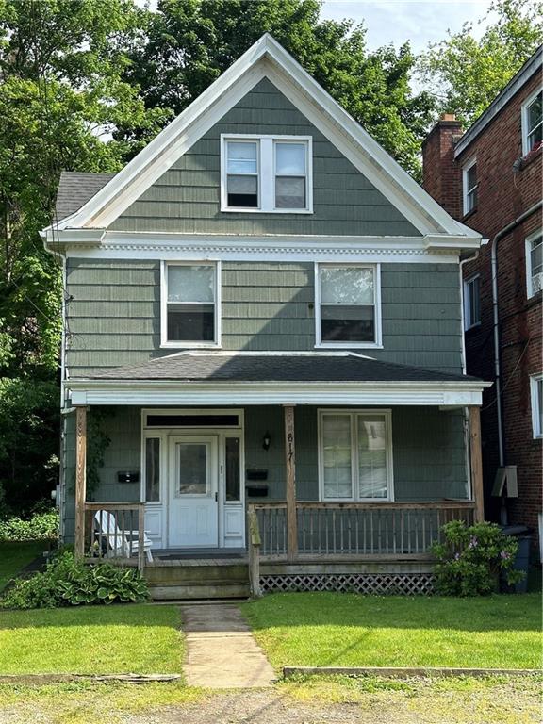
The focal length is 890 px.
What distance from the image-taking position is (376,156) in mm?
15914

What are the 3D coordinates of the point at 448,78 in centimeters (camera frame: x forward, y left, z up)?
(3738, -743, 1191)

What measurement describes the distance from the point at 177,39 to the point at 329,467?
20.1 meters

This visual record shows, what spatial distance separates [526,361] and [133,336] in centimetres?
727

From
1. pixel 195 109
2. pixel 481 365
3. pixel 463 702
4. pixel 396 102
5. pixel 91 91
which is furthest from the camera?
pixel 396 102

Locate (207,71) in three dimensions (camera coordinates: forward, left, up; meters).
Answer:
(29.72, 2.13, 9.73)

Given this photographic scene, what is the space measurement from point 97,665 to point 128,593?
411cm

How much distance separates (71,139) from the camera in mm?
23406

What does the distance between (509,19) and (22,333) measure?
23960 mm

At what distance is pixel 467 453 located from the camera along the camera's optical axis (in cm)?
1559

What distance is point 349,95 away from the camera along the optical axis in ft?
99.0

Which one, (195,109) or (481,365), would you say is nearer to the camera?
(195,109)

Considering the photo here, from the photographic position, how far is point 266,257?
15.8 metres

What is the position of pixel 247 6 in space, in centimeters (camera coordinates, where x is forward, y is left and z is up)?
(3078, 83, 1233)

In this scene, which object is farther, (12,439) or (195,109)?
(12,439)

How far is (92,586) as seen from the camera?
12.2 metres

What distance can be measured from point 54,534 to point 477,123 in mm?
14500

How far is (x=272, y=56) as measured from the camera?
1576 cm

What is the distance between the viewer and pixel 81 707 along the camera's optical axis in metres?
6.98

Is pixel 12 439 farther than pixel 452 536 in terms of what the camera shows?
Yes

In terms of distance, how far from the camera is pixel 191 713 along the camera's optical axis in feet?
22.5

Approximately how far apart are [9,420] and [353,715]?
629 inches

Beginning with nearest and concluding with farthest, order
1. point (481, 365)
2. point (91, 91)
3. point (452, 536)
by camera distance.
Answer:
point (452, 536), point (481, 365), point (91, 91)
